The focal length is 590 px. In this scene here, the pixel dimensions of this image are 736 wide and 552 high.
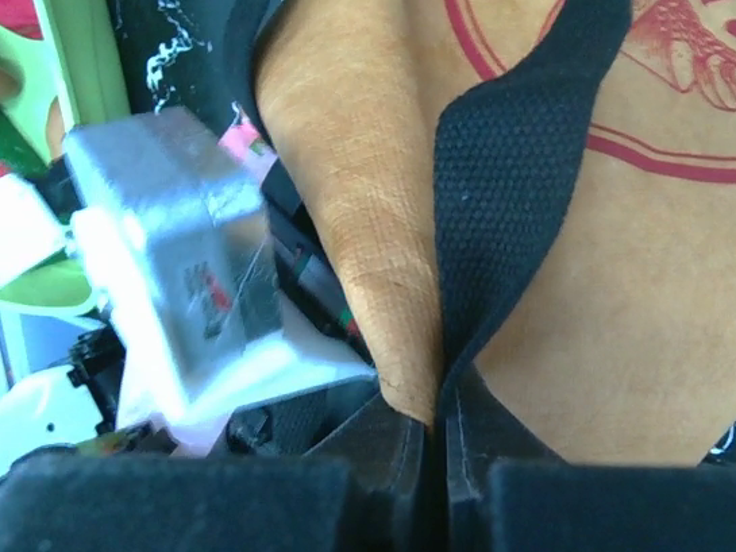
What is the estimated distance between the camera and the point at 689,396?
163 mm

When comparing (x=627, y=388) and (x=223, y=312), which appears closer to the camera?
(x=223, y=312)

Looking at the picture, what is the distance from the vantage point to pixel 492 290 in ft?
0.370

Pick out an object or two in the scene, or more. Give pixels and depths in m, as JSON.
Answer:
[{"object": "black strap", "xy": [505, 181], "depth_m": 0.113}]

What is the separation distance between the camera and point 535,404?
0.151m

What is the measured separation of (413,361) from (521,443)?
0.093ft

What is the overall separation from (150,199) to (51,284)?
0.603m

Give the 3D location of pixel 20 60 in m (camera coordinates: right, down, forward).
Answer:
(-0.325, -0.205, 0.599)

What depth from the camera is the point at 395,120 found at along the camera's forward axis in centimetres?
13.6

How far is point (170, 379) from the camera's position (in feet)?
0.434

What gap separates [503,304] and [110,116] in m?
0.503

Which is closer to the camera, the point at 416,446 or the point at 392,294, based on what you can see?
the point at 416,446

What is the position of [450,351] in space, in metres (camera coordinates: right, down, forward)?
(0.016, 0.015, 0.111)

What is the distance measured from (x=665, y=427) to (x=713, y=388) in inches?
0.82

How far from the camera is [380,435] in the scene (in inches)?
3.46

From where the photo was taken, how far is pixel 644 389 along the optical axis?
15.9 cm

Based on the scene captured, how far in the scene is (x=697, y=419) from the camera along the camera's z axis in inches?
6.43

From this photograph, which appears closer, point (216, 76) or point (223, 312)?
point (223, 312)
